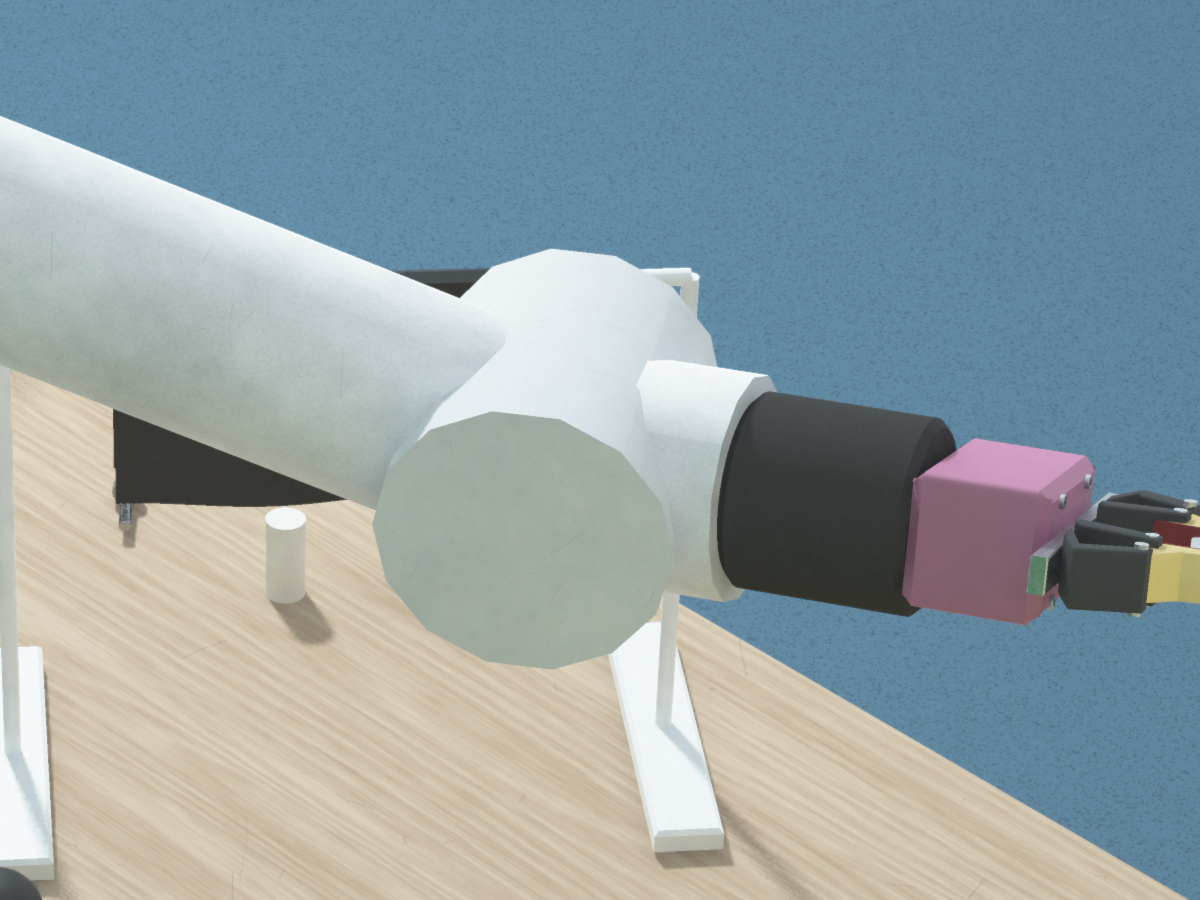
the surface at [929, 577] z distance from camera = 1.53 m
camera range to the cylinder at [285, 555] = 2.15 m
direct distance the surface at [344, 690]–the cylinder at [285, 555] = 0.08 m
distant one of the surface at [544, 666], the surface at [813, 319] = the surface at [813, 319]
